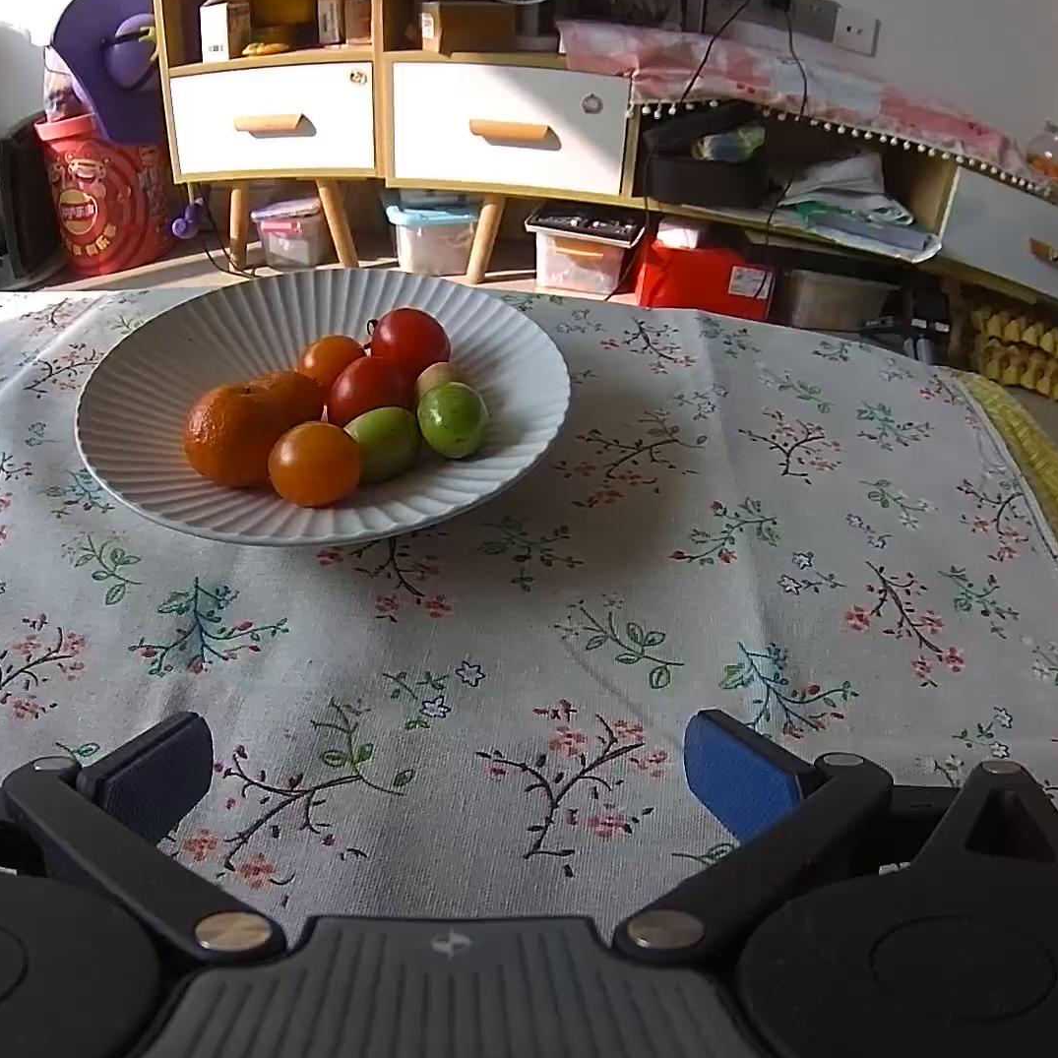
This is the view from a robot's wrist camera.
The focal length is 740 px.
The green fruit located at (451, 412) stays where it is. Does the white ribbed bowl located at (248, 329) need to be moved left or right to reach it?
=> right
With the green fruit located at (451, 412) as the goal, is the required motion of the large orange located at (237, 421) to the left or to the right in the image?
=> right
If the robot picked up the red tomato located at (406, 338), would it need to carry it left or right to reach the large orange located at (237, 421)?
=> left
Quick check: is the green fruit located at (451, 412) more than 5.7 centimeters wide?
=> no
